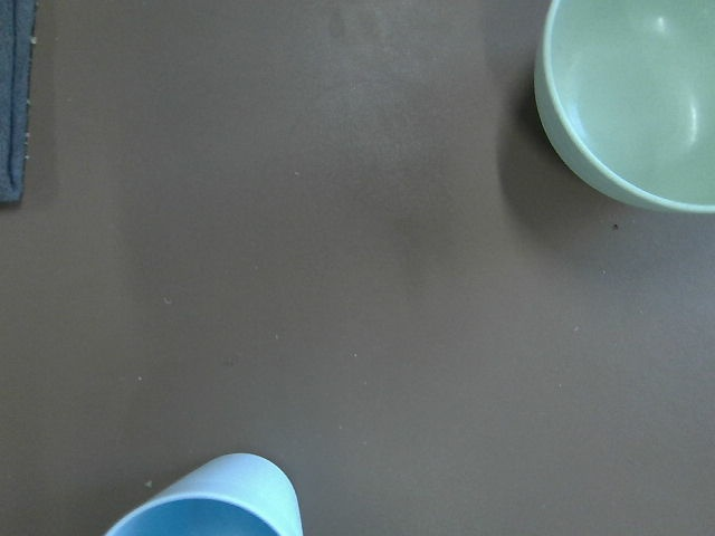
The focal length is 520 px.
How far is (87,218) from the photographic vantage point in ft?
0.860

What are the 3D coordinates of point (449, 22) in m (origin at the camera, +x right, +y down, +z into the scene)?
(0.049, -0.131, 0.278)

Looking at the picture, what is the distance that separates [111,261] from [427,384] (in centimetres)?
17.2

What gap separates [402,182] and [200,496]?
0.173 m

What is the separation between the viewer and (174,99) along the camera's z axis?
26.9 centimetres

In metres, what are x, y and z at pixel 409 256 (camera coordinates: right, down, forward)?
(0.026, -0.005, 0.267)

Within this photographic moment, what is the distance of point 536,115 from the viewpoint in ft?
0.904

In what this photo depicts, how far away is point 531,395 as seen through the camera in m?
0.264

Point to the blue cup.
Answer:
[213, 503]

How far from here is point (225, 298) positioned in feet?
0.859

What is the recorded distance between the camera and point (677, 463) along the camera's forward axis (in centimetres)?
26.4

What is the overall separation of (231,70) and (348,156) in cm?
7.6

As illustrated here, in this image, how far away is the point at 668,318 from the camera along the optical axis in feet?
0.885

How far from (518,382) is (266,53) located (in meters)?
0.216

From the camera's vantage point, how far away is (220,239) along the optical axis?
264 mm
